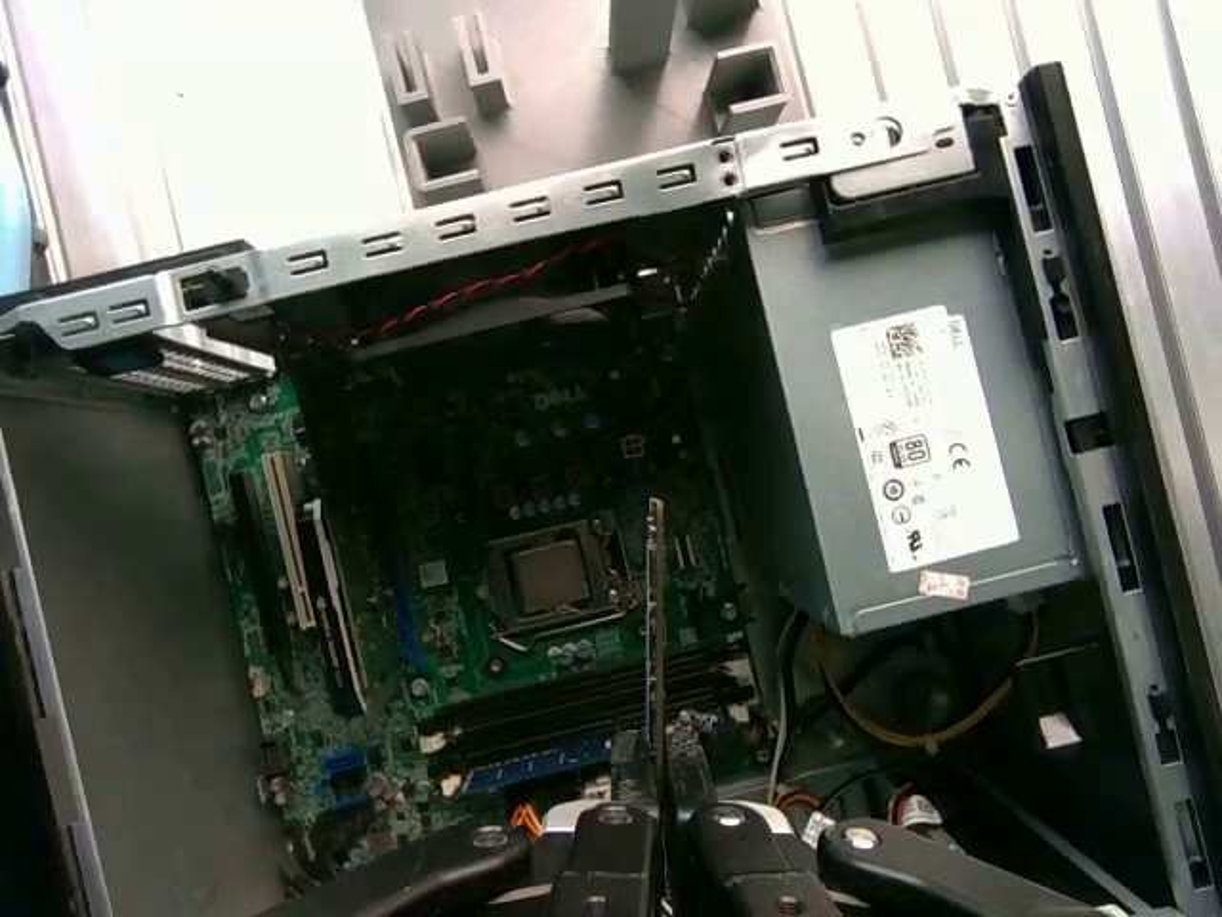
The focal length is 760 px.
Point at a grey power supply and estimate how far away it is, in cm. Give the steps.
Location: (917, 423)
Edges: (847, 245), (925, 615)
Span in the image = √((925 - 847)² + (615 - 245)²) = 378 px
Physical span ≈ 11.8 cm
Distance = focal length × physical span / span in the image = 760 × 11.8 / 378 = 23.7 cm
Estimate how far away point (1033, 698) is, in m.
0.238
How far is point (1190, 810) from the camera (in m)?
0.227
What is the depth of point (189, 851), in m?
0.300
